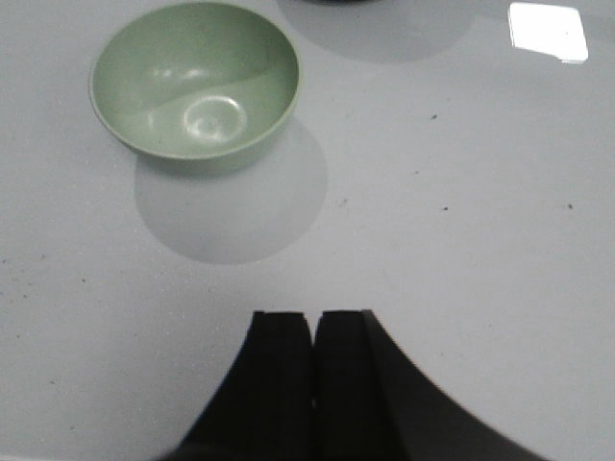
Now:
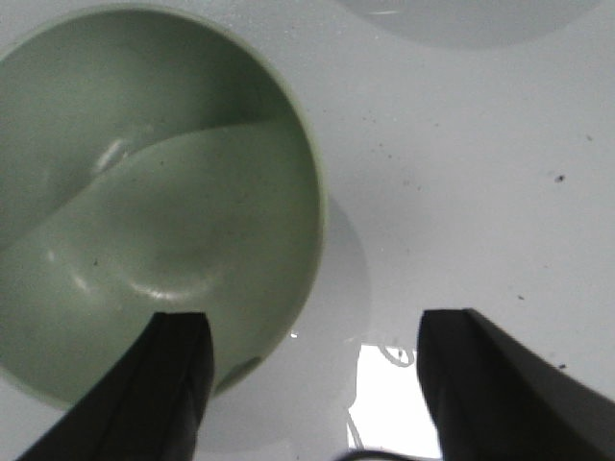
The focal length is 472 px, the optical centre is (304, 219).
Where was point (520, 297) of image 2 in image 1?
[422, 175]
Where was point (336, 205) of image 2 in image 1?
[309, 125]
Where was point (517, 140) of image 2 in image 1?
[414, 98]
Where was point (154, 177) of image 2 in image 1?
[199, 106]
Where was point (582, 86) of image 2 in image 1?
[447, 76]
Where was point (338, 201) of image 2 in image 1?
[311, 123]
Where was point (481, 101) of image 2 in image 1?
[392, 80]
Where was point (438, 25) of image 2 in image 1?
[367, 47]
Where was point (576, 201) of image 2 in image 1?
[450, 128]
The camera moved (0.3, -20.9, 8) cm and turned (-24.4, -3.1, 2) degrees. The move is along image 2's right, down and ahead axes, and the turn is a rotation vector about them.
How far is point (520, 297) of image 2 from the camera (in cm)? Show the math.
Match in image 1: (422, 175)
Lens distortion: small
Corrected for the turn = (422, 175) rotated by (24.4, 3.1, -2) degrees = (464, -59)
Parallax in y = -59 − 297 = -356 px
Pixels from centre = -59 − 219 = -278 px
Depth = (focal length × move down − pixels from centre × move ahead) ÷ parallax = (472 × (-20.9) − (-278) × 8) ÷ (-356) = (-9864.8 − (-2224)) ÷ (-356) = -7640.8 ÷ (-356) = 21.5 cm
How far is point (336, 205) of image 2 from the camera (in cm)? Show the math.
Match in image 1: (309, 125)
Lens distortion: small
Corrected for the turn = (309, 125) rotated by (24.4, 3.1, -2) degrees = (331, -121)
Parallax in y = -121 − 205 = -326 px
Pixels from centre = -121 − 219 = -340 px
Depth = (focal length × move down − pixels from centre × move ahead) ÷ parallax = (472 × (-20.9) − (-340) × 8) ÷ (-326) = (-9864.8 − (-2720)) ÷ (-326) = -7144.8 ÷ (-326) = 21.9 cm
